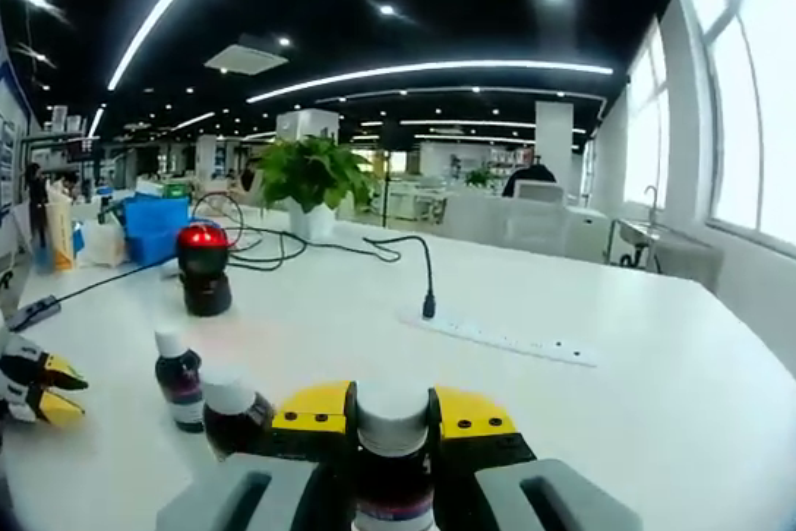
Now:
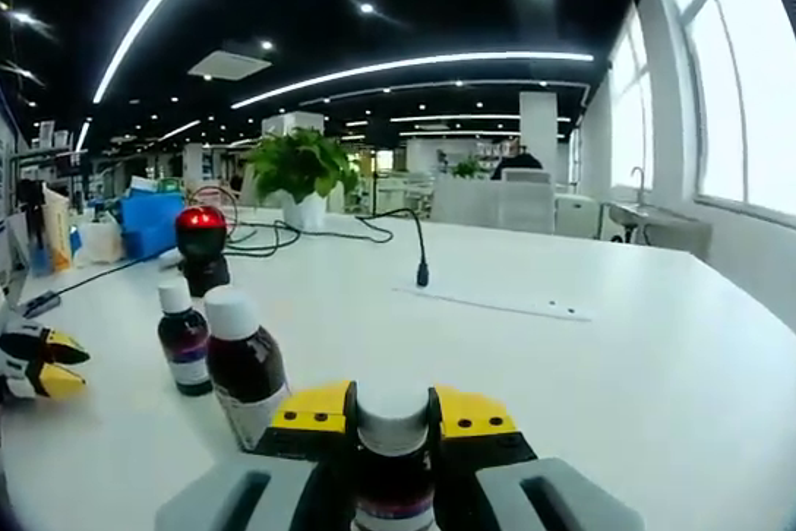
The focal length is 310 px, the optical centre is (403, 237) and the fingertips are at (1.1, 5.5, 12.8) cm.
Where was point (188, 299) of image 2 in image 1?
[184, 339]
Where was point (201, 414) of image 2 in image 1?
[195, 453]
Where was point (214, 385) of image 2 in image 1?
[205, 428]
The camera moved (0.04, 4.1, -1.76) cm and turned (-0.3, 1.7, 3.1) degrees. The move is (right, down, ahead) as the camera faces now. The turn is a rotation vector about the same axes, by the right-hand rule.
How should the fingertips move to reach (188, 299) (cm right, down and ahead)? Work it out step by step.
In image 1: (184, 339)
Lens distortion: too large to triangulate
Depth ≈ 20.5 cm
Right of the camera ≈ -17.6 cm
Down from the camera ≈ 5.0 cm
Offset = (right, down, depth) - fingertips = (-17.6, 5.0, 20.5) - (1.1, 5.5, 12.8) = (-18.7, -0.5, 7.7) cm
Would closing now pinch that exact spot? no
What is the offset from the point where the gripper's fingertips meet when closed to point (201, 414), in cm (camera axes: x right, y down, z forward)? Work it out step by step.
In image 1: (195, 453)
Lens distortion: too large to triangulate
Depth ≈ 18.0 cm
Right of the camera ≈ -16.4 cm
Down from the camera ≈ 14.3 cm
Offset = (right, down, depth) - fingertips = (-16.4, 14.3, 18.0) - (1.1, 5.5, 12.8) = (-17.5, 8.8, 5.2) cm
Would closing now pinch that exact spot? no
